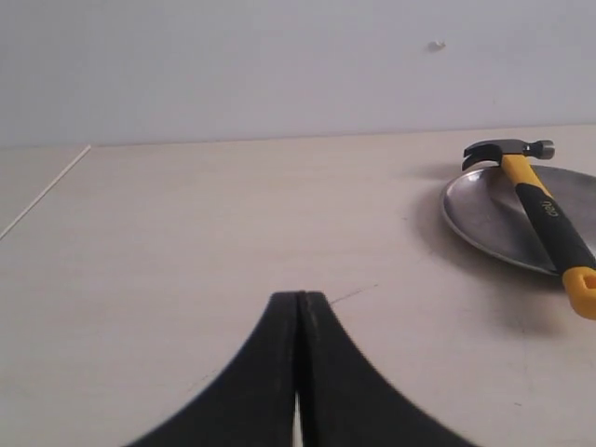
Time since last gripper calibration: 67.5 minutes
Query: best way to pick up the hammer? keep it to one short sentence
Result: Grip it firmly by the handle and allow for the heavy head.
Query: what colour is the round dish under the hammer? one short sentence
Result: The round dish is grey.
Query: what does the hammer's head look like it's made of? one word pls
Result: Metal
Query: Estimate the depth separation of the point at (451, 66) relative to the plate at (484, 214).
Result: about 5.9 inches
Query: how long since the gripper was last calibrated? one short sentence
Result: The gripper was last calibrated 67.5 minutes ago.
